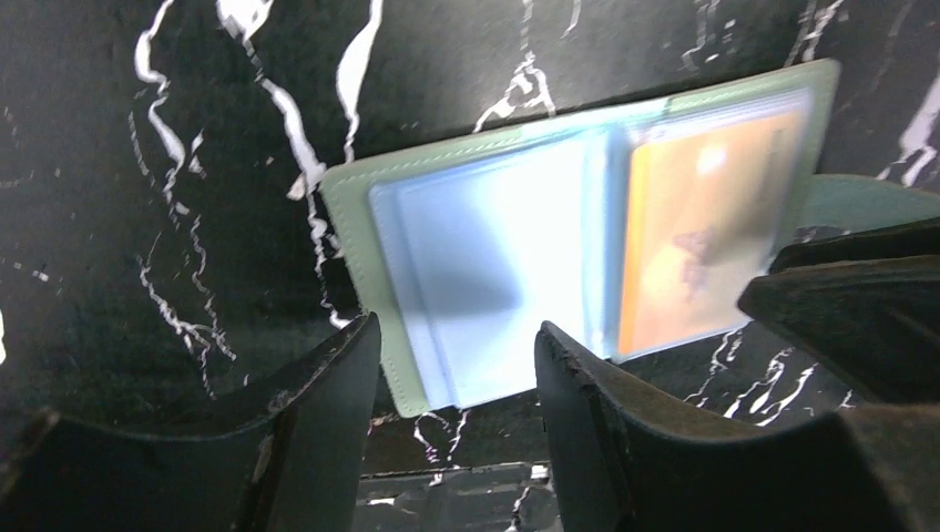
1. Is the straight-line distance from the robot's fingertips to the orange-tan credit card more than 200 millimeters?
No
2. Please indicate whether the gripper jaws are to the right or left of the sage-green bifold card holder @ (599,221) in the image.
Left
